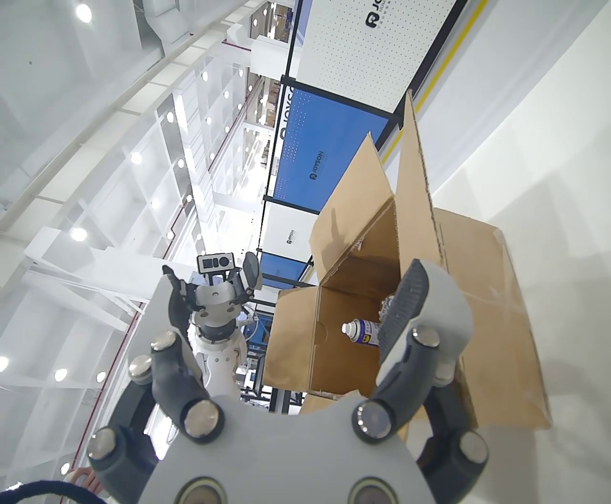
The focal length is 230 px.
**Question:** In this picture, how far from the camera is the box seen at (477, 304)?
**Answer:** Around 232 mm.

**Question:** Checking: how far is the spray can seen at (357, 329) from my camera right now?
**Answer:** Around 412 mm.

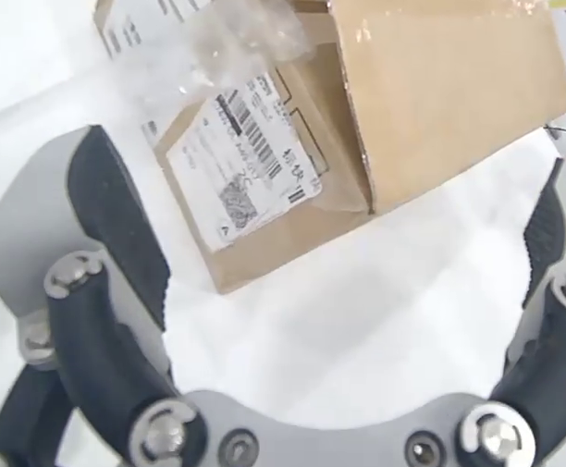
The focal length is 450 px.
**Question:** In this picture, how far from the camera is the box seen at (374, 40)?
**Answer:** Around 181 mm.

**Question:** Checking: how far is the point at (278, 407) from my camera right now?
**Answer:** Around 313 mm.

